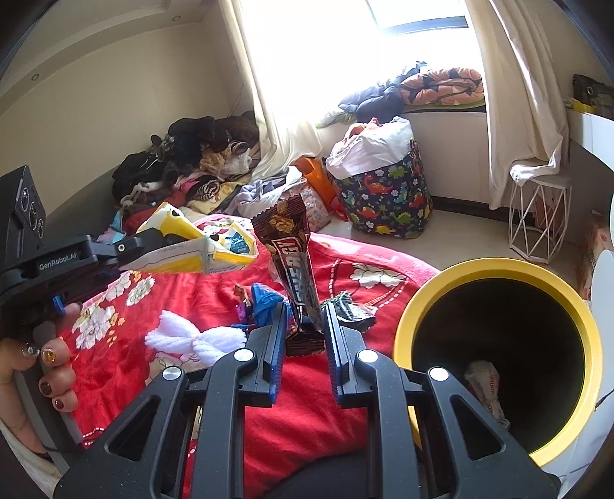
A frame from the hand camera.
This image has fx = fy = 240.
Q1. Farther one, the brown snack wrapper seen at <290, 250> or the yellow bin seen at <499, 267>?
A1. yellow bin

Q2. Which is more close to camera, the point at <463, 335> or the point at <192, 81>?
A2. point at <463, 335>

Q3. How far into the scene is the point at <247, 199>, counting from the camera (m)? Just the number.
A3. 1.404

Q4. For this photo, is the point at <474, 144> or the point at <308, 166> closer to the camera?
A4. point at <474, 144>

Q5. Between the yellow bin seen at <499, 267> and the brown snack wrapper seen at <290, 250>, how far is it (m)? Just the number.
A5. 0.281

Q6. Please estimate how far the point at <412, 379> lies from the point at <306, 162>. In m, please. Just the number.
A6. 1.647

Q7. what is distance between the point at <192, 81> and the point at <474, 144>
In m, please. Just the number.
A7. 2.737

